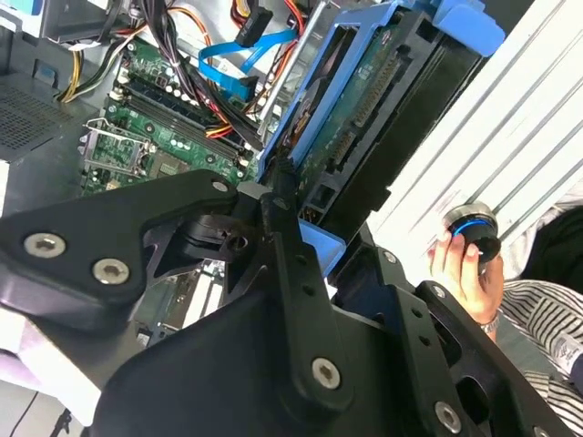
Compute the depth of the spot at pixel 111,320 in camera coordinates. Give it in centimeters. Leave out the unit.
=> 6.4
Which of these is closer to the viewer: the spot at pixel 419,157 or the spot at pixel 20,336?
=> spot at pixel 20,336
With the spot at pixel 161,208 as zero, what's the depth of the spot at pixel 465,219? Give it in centimeters. Leave out the unit.
=> 36.7
Where along the depth axis is the spot at pixel 328,112, counting from the camera? Give it in centimeters. Leave out the unit.
=> 13.2
I'm wondering how far the spot at pixel 360,346 is from the spot at pixel 161,208. Give it in centimeters. Leave out the unit.
=> 5.7
Need depth of the spot at pixel 360,346 from the camera. Give it in centimeters. Leave out the unit.
=> 8.2
